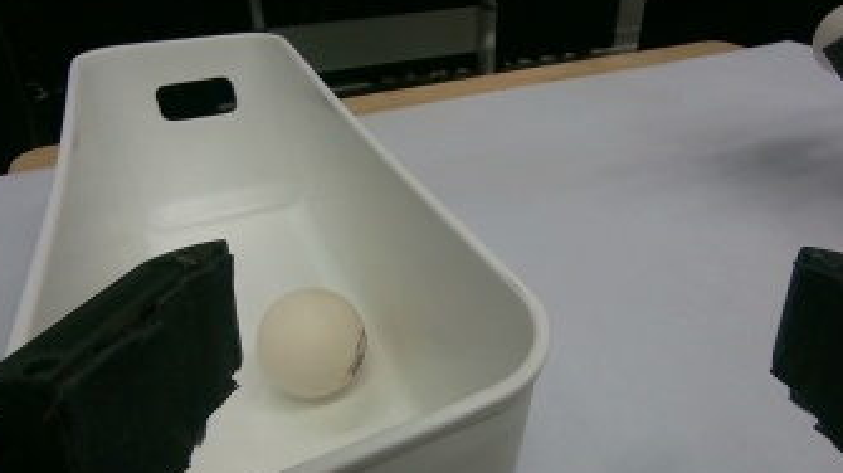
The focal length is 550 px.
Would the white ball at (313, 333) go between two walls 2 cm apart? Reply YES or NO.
NO
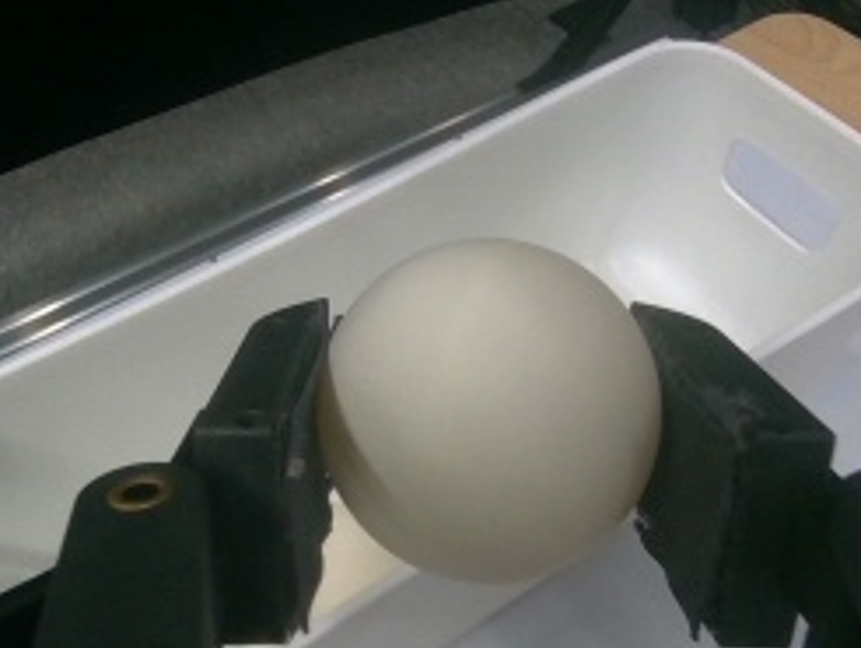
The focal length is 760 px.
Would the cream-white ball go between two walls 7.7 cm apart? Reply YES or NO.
YES
